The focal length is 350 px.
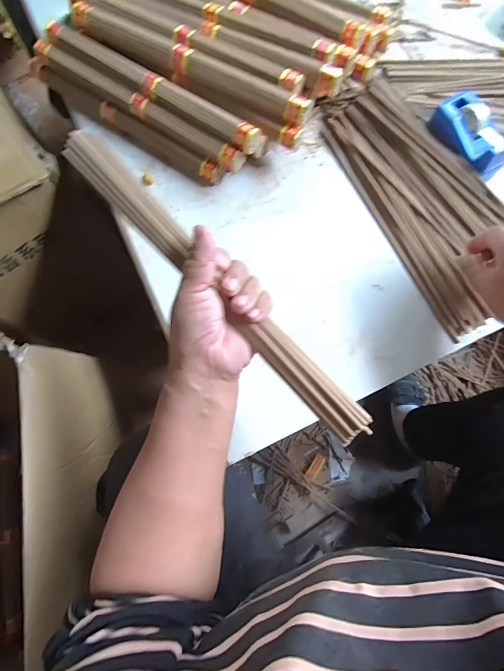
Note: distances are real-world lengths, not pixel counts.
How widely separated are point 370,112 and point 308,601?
50.4cm

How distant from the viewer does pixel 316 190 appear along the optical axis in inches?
17.24

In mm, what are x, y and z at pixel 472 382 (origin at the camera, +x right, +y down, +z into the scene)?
(495, 105, 777)

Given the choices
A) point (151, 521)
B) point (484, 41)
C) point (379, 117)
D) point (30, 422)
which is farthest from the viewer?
point (484, 41)

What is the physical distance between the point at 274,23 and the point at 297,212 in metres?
0.23

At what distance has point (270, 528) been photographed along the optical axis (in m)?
0.71

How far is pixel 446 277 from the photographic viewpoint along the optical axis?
15.15 inches

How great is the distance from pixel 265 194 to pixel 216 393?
0.28m

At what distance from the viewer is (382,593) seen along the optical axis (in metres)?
0.20

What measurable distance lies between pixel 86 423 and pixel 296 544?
0.50 metres

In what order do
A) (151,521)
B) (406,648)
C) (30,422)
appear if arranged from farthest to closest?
(30,422) → (151,521) → (406,648)

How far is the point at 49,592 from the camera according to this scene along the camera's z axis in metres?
0.34

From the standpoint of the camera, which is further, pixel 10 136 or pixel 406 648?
pixel 10 136

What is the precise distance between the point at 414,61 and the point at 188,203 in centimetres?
38.3

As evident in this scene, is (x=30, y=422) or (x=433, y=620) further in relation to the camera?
(x=30, y=422)

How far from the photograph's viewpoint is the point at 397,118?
42.4 centimetres

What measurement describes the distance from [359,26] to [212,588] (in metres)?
0.61

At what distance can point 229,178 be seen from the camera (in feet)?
1.45

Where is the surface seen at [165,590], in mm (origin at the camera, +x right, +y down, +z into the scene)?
(-60, 178, 241)

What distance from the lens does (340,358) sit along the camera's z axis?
376mm

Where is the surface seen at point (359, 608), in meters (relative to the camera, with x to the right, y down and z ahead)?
(0.061, 0.156, 0.197)

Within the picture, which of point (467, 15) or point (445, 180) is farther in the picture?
point (467, 15)

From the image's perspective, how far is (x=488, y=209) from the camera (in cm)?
39.4
